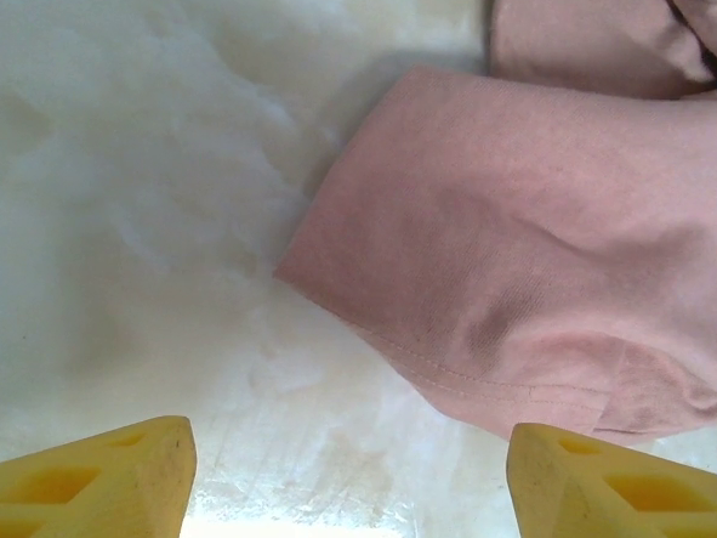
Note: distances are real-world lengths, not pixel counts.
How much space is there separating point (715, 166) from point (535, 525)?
14.0cm

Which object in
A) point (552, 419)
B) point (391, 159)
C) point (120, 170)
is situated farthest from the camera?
point (552, 419)

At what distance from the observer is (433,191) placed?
13.0cm

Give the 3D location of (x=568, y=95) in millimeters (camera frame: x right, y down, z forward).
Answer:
(60, -50, 138)

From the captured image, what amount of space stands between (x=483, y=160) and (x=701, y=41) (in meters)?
0.12

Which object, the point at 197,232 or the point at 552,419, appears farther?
the point at 552,419

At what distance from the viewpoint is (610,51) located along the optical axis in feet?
0.55

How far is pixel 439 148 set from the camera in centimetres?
13.0

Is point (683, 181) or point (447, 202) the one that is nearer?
point (447, 202)

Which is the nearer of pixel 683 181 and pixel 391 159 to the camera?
pixel 391 159

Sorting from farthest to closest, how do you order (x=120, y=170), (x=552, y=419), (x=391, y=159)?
(x=552, y=419) > (x=391, y=159) > (x=120, y=170)

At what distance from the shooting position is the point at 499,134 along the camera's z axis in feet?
0.44

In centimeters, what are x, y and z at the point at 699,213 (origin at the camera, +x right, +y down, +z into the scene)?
(11.3, -1.9, 15.9)

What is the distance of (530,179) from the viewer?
137mm

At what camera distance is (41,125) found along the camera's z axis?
100 mm

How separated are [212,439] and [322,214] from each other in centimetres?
6.3

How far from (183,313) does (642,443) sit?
17.7cm

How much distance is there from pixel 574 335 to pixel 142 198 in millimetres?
122

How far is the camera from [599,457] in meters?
0.08

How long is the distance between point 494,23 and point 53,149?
126 mm

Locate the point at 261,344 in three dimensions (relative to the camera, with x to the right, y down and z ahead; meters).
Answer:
(-0.025, 0.019, 0.123)

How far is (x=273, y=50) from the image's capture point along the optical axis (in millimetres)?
118

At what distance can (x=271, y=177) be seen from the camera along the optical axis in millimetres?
120
